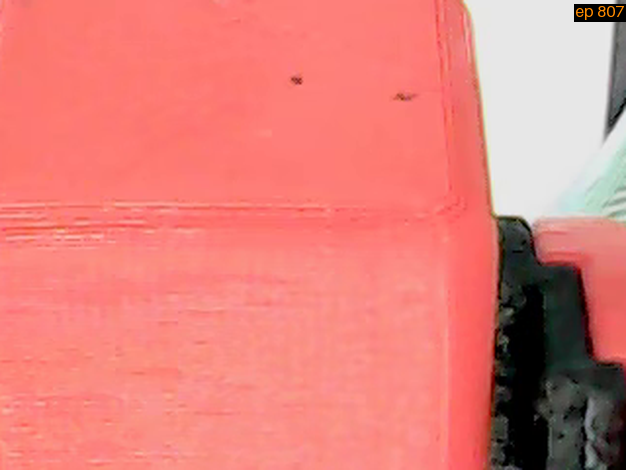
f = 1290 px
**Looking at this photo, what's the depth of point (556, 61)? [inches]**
Approximately 2.9 in.

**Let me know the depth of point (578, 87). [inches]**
2.9 in.

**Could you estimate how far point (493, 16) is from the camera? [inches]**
Point (493, 16) sits about 2.9 in away.

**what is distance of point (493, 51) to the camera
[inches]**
The depth is 2.9 in.

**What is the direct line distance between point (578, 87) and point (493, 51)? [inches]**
They're about 0.2 in apart.

